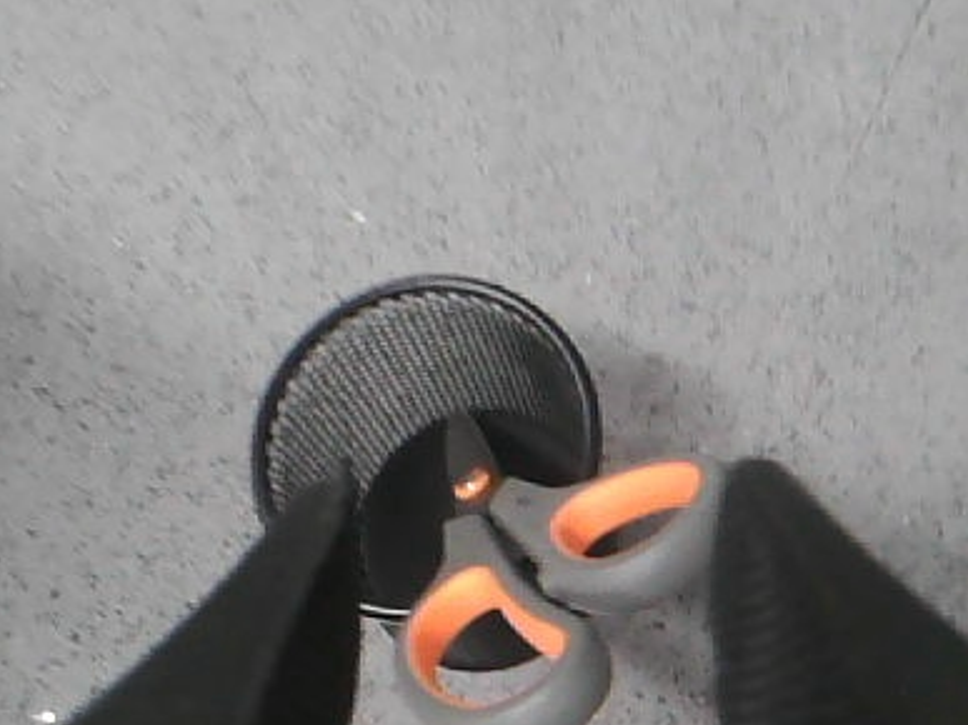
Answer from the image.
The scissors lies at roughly 265 millimetres from the camera.
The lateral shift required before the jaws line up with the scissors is 3 millimetres left.
